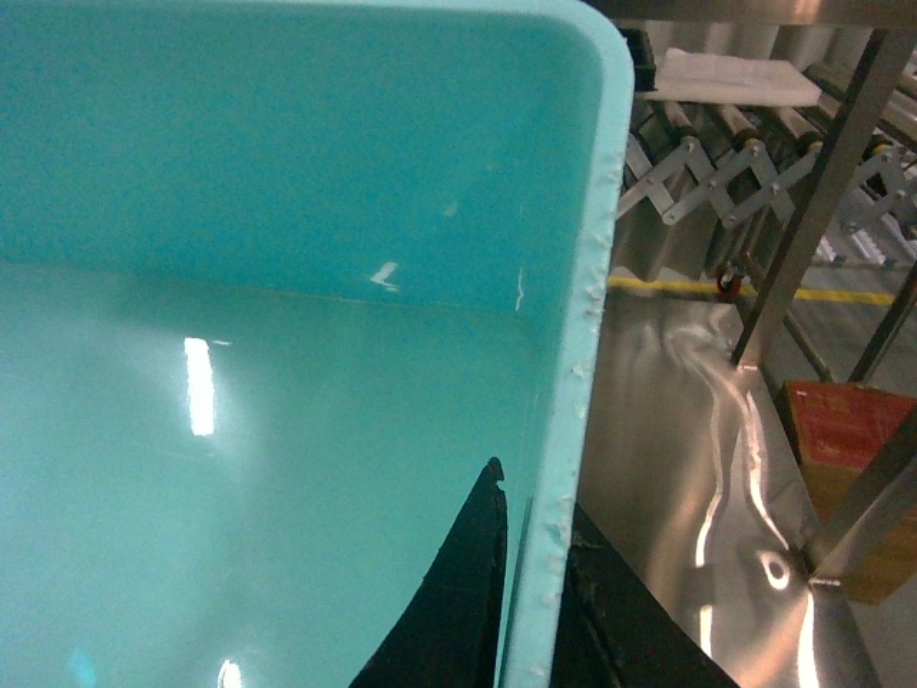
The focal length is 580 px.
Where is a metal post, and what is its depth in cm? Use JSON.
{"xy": [886, 53], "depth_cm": 67.8}
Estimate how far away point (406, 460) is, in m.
0.162
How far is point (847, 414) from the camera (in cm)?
103.0
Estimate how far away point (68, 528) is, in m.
0.163
